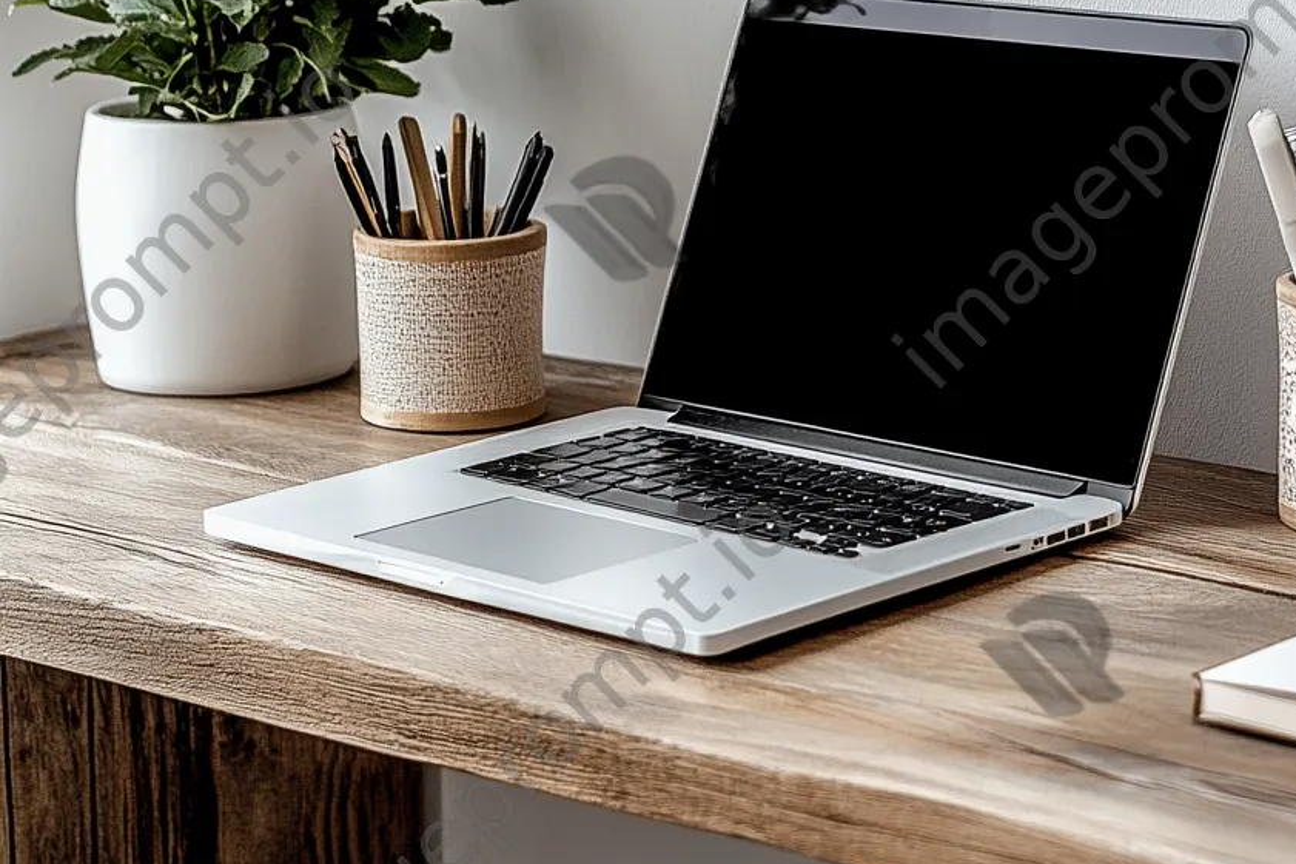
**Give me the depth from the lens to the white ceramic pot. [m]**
1.6

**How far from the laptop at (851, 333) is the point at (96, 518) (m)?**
0.3

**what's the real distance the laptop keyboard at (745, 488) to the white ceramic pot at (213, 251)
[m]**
0.3

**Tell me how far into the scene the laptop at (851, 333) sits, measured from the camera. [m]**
1.5

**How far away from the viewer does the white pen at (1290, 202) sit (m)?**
1.3

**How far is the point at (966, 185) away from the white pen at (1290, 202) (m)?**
0.2

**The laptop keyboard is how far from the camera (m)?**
1.4

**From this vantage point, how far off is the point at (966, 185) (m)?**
1.5

